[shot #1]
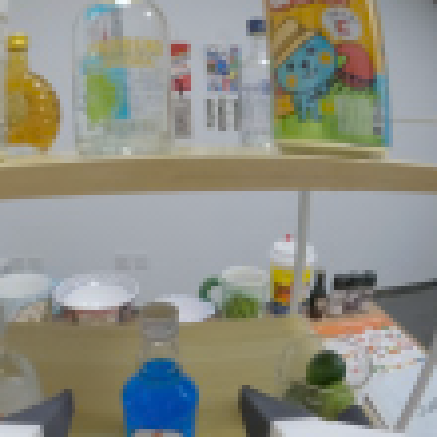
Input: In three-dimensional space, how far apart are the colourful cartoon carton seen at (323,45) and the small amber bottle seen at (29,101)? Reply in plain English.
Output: About 19.6 centimetres.
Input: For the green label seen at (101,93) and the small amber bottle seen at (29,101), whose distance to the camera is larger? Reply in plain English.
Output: That's the small amber bottle.
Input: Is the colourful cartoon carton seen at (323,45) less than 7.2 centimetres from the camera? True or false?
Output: False
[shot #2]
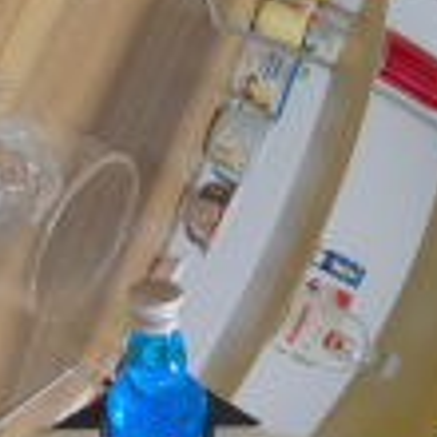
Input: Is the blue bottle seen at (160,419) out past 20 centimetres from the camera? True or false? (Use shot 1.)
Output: False
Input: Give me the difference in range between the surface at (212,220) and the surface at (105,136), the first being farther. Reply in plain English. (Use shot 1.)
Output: Roughly 193.8 centimetres farther from the camera.
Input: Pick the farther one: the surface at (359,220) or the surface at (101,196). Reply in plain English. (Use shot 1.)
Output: My answer is the surface at (359,220).
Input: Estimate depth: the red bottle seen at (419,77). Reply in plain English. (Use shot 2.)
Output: It's about 18.2 centimetres away.
